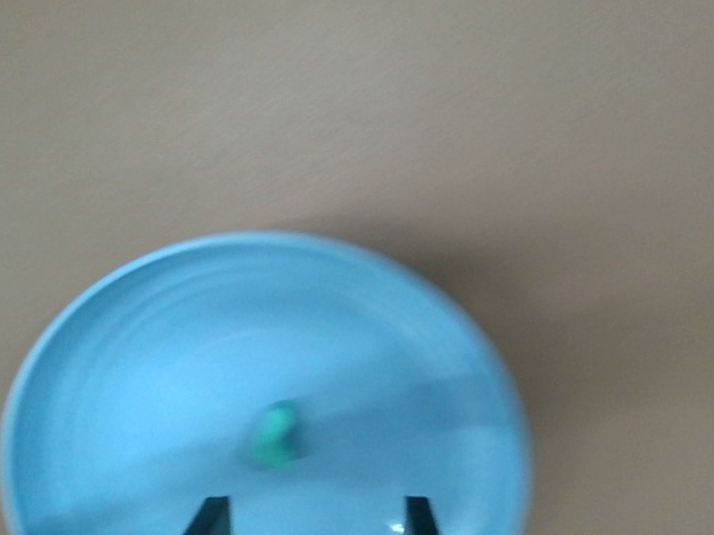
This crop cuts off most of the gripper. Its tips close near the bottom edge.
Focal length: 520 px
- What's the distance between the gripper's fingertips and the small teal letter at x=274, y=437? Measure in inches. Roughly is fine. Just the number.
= 2
